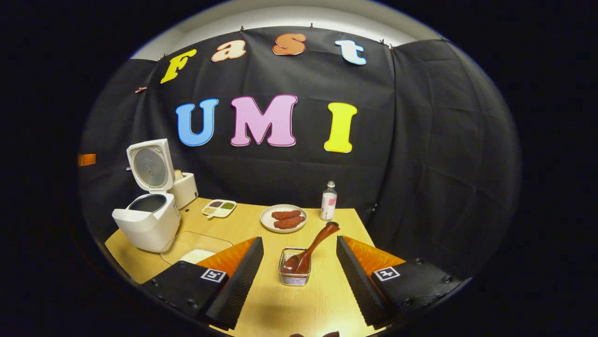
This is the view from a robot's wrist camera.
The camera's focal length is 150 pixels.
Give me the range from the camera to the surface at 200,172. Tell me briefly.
79.0 cm.
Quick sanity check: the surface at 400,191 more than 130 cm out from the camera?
Nope
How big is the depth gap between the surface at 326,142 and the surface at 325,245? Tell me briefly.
Just about 31.0 cm.
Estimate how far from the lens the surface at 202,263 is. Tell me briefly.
Depth: 7.2 cm.
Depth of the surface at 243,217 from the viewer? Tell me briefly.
Looks like 61.6 cm.
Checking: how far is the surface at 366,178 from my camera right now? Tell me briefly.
The surface at 366,178 sits about 84.2 cm away.
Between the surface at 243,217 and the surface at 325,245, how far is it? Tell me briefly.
Roughly 38.3 cm.
